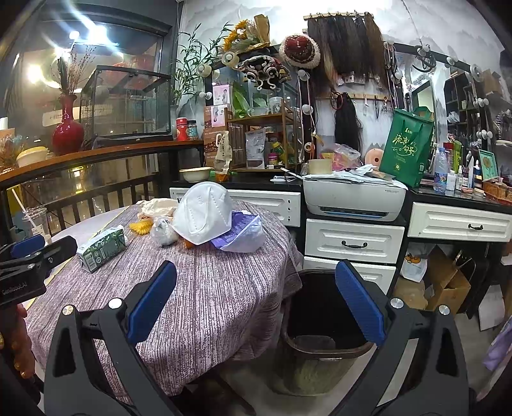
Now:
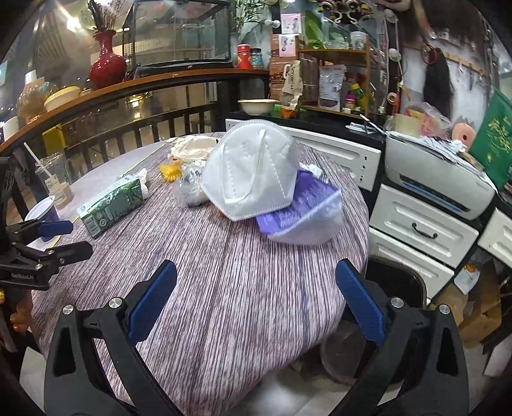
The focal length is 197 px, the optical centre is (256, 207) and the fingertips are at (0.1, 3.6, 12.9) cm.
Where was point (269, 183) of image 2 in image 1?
[216, 217]
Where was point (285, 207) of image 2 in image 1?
[227, 231]
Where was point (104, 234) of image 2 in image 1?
[99, 269]
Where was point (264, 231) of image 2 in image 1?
[218, 246]
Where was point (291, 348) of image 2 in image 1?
[248, 298]
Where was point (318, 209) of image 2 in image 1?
[246, 228]
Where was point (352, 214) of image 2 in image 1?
[275, 234]
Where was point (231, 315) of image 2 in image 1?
[208, 291]
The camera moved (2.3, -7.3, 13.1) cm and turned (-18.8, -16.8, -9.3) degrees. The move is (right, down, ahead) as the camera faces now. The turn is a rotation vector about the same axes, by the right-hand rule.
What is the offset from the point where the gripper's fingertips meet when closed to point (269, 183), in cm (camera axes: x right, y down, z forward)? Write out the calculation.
Same point in image 1: (216, 217)
Lens distortion: small
With the camera's turn undone = (216, 217) rotated by (18.8, 16.8, 9.3) degrees = (279, 149)
Parallax in y = 149 − 183 = -34 px
Pixels from centre = 149 − 207 = -58 px
Depth = (focal length × move down − pixels from centre × move ahead) ÷ parallax = (197 × (-7.3) − (-58) × 13.1) ÷ (-34) = (-1438.1 − (-759.8)) ÷ (-34) = -678.3 ÷ (-34) = 19.9 cm
Right of the camera = (x − centre x) × depth ÷ focal length = (269 − 256) × 19.9 ÷ 197 = 1.3 cm
Down from the camera = (y − centre y) × depth ÷ focal length = (183 − 207) × 19.9 ÷ 197 = -2.4 cm
From the fingertips = (right, down, depth) − fingertips = (1.3, -2.4, 19.9) − (0.1, 3.6, 12.9) = (1.2, -6.0, 7.0) cm
Between the fingers? no
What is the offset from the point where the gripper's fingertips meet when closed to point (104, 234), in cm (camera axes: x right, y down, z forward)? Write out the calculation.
Same point in image 1: (99, 269)
Lens distortion: too large to triangulate
Depth ≈ 23.9 cm
Right of the camera ≈ -24.0 cm
Down from the camera ≈ 4.3 cm
From the fingertips = (right, down, depth) − fingertips = (-24.0, 4.3, 23.9) − (0.1, 3.6, 12.9) = (-24.1, 0.7, 11.0) cm
Between the fingers? no
